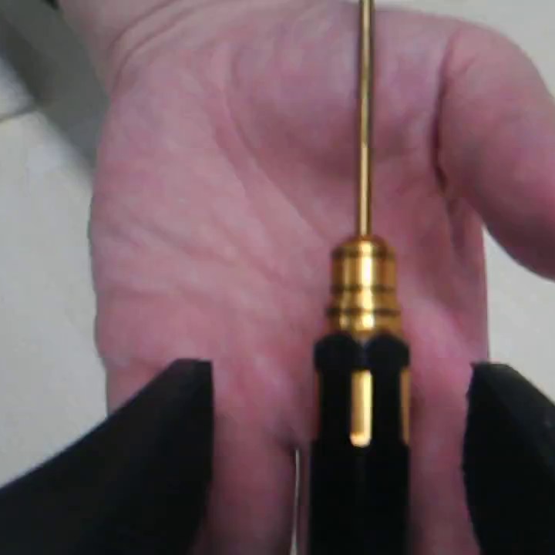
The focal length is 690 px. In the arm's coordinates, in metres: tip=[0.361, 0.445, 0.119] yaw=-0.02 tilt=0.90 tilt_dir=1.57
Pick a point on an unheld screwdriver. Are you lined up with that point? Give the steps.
Unheld screwdriver: at (362, 285)
Going straight down, the gripper lands at: (340, 412)
Gap right in the image: about 0.004 m
Gap up in the image: about 0.018 m
Image right, in the arm's axes = (cos(yaw), sin(yaw)) = (cos(-0.02), sin(-0.02)) = (1.000, -0.020)
Image up, in the arm's axes = (-sin(yaw), cos(yaw)) = (0.020, 1.000)
Move = gap right * image right + gap up * image up = 0.004 * (1.000, -0.020) + 0.018 * (0.020, 1.000) = (0.004, 0.018) m
New position = tip + move = (0.361, 0.445) + (0.004, 0.018) = (0.365, 0.463) m
Length of the move = sqrt(0.004^2 + 0.018^2) = 0.018 m
Lined up (within 0.02 m)? 0.018 < 0.02, so yes
